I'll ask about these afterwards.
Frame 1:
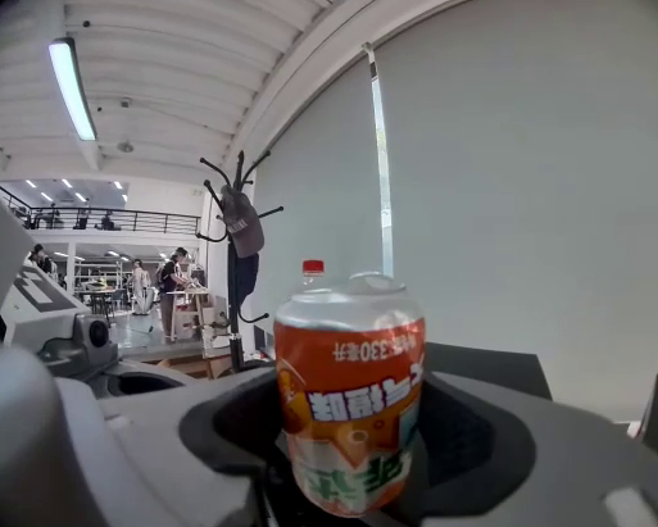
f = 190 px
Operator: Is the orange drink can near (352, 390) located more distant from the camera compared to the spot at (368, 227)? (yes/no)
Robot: No.
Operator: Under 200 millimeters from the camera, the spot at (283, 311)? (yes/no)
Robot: Yes.
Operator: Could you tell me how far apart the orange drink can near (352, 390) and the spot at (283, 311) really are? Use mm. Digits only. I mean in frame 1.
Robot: 35
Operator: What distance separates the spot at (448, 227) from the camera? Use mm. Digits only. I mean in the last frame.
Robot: 553
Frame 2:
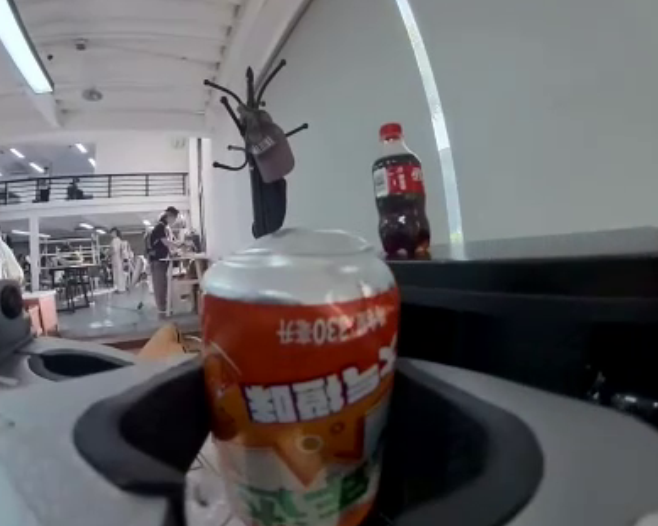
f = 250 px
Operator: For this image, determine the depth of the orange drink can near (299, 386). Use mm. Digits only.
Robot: 59
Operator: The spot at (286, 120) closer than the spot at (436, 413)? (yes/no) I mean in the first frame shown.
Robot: No.
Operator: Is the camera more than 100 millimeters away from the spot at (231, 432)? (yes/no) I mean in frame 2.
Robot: No.
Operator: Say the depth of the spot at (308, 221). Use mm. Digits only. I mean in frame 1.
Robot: 1185
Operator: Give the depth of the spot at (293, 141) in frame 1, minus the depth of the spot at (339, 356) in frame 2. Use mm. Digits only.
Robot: 1399
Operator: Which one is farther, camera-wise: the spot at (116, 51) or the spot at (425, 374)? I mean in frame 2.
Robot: spot at (116, 51)
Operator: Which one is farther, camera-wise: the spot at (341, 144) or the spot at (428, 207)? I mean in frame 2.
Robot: spot at (341, 144)
